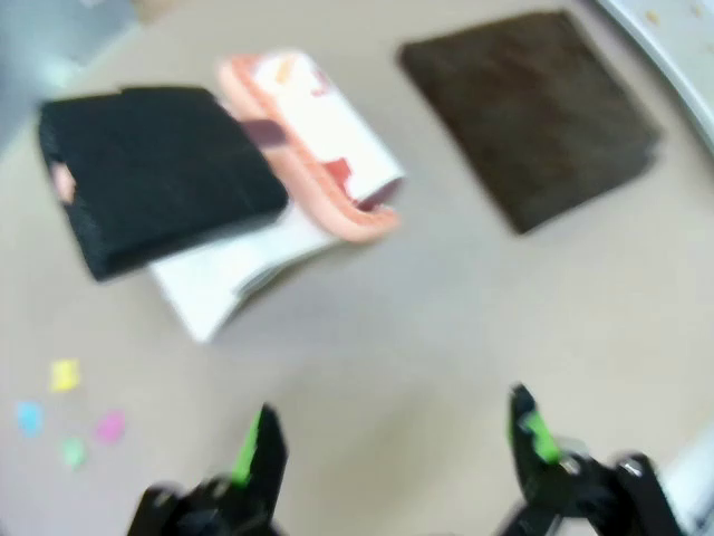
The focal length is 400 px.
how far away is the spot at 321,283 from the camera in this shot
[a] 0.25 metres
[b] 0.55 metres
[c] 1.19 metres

a

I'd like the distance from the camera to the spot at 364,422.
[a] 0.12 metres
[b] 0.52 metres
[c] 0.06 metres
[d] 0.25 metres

d

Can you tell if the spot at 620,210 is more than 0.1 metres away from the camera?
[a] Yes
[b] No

a

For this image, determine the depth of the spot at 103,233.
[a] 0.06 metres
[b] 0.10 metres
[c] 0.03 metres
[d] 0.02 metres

b

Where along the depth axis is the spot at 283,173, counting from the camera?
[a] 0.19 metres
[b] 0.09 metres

a

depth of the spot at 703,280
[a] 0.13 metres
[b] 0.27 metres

b

